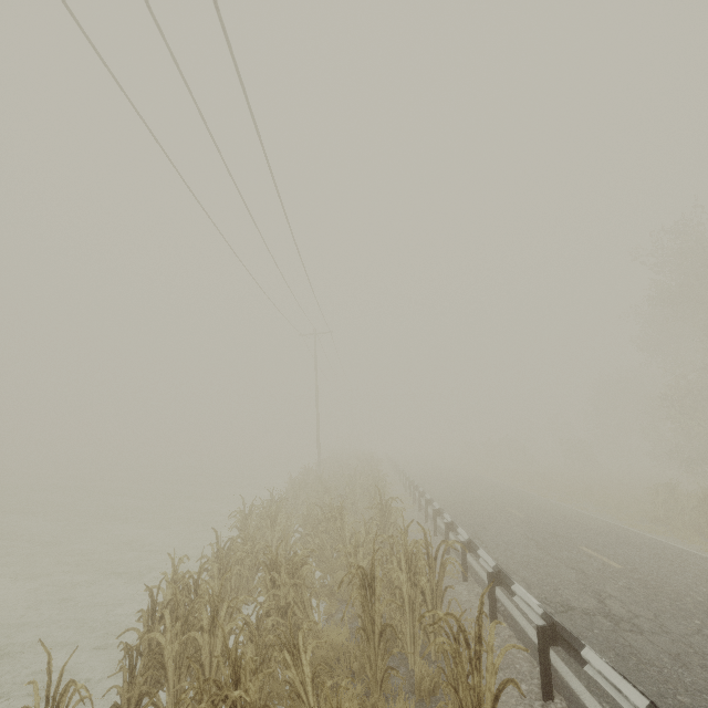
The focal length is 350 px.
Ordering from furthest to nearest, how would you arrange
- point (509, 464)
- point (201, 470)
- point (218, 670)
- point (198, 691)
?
point (509, 464) → point (201, 470) → point (218, 670) → point (198, 691)

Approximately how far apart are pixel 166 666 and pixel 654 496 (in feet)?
63.3

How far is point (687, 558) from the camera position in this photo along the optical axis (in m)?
10.2

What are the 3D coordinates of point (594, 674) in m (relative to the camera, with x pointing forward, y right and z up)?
(4.38, 2.97, -3.96)

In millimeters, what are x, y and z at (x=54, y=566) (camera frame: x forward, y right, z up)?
(11008, -9305, -6622)

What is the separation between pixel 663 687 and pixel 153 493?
26.4 meters

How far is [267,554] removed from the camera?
6.31 meters

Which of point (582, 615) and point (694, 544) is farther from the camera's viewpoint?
point (694, 544)

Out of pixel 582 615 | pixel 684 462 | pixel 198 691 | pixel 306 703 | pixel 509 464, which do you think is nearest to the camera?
pixel 198 691

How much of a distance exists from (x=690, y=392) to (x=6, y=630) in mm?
31492

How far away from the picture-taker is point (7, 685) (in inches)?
230

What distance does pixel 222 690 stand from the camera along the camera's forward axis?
3.55 meters

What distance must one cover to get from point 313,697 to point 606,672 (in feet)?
11.4

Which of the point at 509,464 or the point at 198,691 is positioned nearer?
the point at 198,691

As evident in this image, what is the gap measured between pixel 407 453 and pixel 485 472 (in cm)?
3197

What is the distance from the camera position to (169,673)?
15.9ft

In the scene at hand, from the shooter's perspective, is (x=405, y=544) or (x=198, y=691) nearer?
(x=198, y=691)

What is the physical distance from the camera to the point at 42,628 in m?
7.54

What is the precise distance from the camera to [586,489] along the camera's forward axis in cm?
2152

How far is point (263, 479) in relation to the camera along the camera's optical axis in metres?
30.5

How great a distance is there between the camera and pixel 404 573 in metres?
5.72

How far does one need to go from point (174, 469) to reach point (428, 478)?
2773 cm
